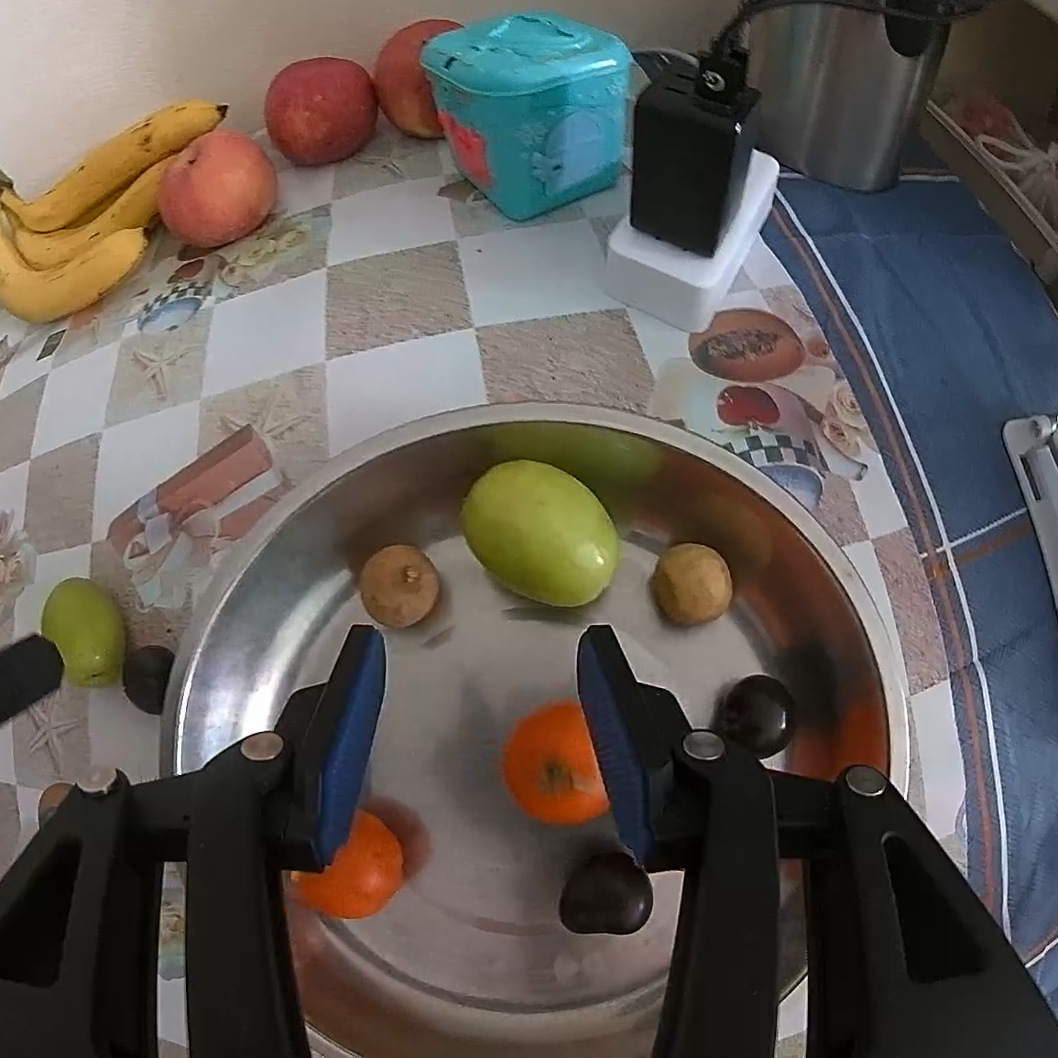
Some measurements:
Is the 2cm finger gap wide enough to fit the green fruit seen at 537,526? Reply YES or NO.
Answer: NO.
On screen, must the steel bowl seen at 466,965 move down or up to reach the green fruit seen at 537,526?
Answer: Up.
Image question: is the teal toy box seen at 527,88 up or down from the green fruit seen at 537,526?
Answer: Up.
